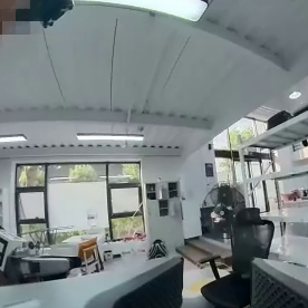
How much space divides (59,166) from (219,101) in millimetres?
4379

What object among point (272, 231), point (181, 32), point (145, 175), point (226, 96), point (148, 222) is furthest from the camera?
point (145, 175)

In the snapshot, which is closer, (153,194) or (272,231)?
(272,231)

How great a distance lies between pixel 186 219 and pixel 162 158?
1.89 m

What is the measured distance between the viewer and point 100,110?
2.98 meters

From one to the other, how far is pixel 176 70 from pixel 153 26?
688 mm

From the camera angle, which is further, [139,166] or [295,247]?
[139,166]

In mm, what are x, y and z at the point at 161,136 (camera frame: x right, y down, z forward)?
(171, -428, 4265)

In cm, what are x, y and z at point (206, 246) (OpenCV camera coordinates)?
(108.4, 207.1, 329.5)

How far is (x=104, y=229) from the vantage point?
14.417 ft

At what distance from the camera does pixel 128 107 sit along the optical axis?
291.8 centimetres

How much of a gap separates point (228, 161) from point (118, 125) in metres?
4.02

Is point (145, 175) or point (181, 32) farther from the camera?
point (145, 175)

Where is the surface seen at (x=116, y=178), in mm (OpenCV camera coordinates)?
(-1072, 661, 4967)

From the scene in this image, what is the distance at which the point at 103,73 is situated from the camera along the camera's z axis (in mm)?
2174

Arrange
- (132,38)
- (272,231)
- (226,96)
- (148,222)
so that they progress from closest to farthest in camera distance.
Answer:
(272,231) → (132,38) → (226,96) → (148,222)

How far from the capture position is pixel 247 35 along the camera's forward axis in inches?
55.77

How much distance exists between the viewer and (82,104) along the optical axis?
2.81 metres

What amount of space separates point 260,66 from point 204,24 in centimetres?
102.6

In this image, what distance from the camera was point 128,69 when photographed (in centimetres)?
211.5

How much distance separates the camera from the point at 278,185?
5.696ft

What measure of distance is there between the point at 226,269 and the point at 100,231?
11.108 feet

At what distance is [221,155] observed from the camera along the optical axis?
5685 millimetres
